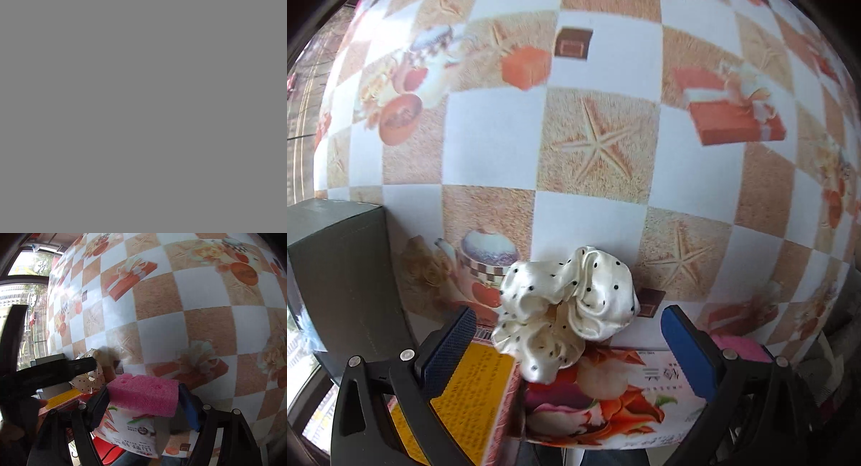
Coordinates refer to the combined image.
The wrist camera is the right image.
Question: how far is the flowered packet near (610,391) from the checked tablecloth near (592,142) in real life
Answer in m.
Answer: 0.150

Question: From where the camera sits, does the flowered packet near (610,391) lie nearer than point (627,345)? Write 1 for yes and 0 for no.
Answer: 1

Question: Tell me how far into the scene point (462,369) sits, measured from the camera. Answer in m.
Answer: 0.119

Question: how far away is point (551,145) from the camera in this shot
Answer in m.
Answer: 0.112

